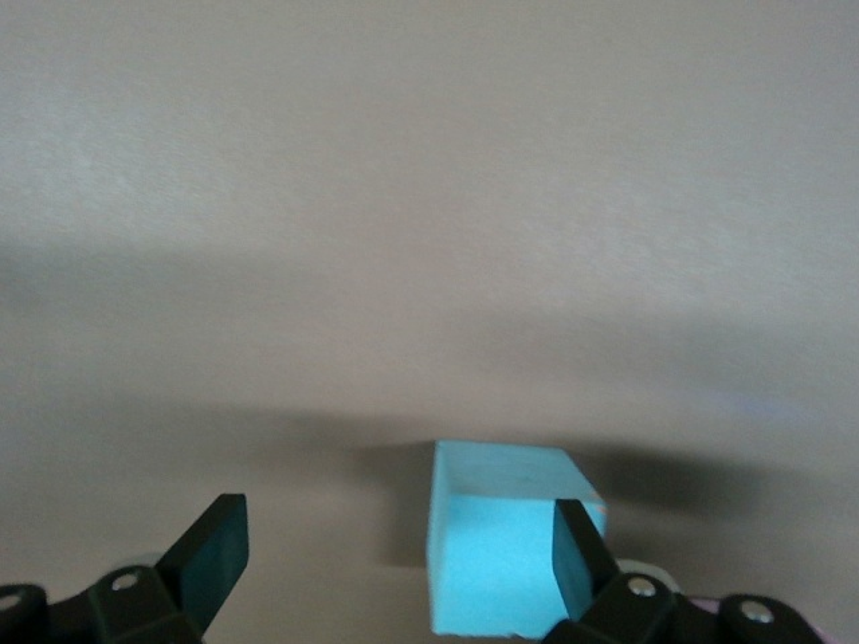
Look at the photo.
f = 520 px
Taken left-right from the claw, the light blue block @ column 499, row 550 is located 3.5 centimetres to the right.
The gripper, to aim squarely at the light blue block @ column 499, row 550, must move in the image down.
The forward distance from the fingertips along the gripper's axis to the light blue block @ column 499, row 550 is 2.6 centimetres.
